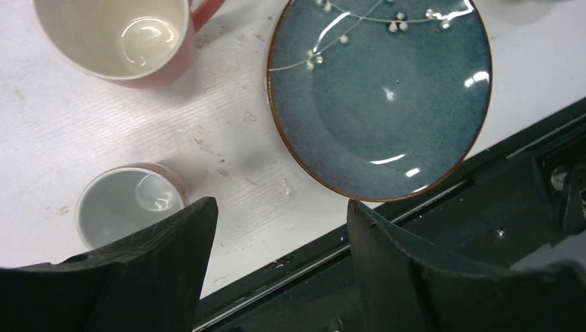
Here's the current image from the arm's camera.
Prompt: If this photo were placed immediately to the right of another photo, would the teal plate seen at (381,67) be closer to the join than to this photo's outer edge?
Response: no

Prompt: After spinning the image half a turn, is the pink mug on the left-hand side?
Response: no

